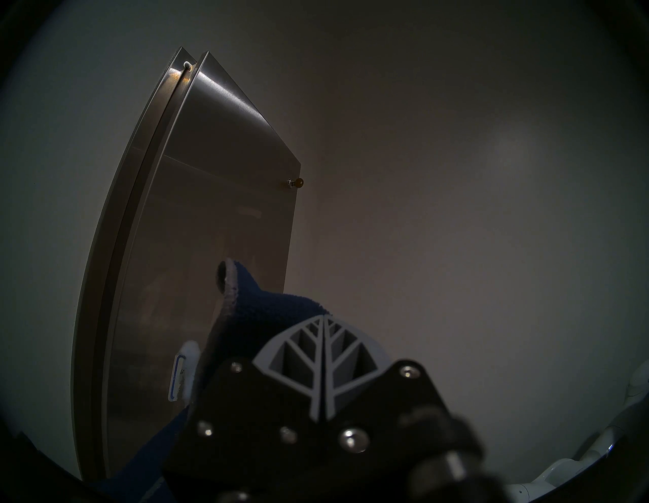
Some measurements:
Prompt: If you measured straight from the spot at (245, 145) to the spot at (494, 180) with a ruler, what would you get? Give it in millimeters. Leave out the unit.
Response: 603

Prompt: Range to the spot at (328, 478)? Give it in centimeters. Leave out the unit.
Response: 4.6

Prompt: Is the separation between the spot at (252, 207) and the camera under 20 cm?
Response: No

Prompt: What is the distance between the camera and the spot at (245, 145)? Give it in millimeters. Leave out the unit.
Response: 386

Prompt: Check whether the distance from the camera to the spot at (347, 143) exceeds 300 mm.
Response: Yes

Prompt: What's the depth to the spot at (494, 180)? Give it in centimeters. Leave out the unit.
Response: 58.9

